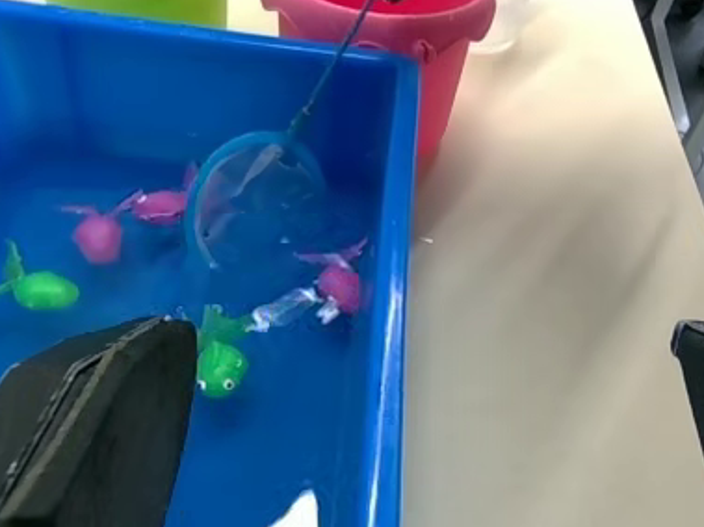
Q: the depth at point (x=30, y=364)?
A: About 7.5 centimeters.
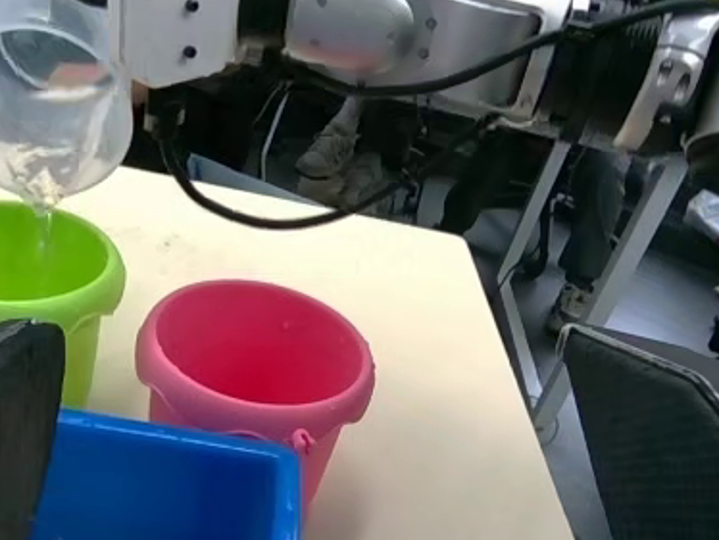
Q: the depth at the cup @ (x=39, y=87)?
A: About 33.7 centimeters.
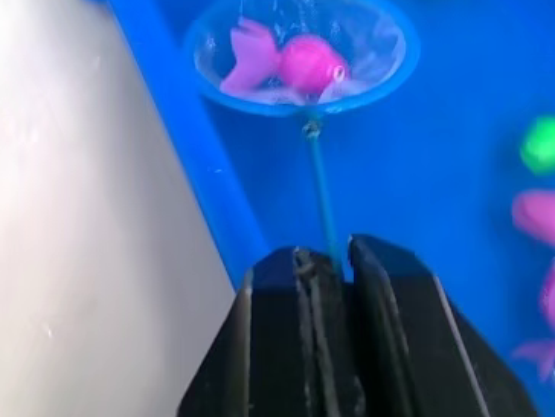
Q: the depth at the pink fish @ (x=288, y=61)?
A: About 18.2 centimeters.
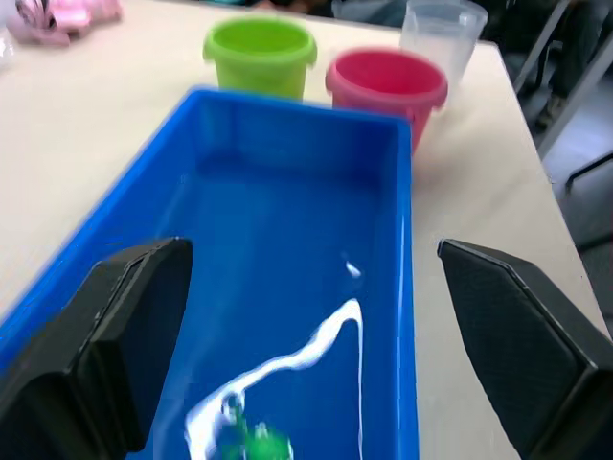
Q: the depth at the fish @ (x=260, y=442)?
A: About 19.4 centimeters.
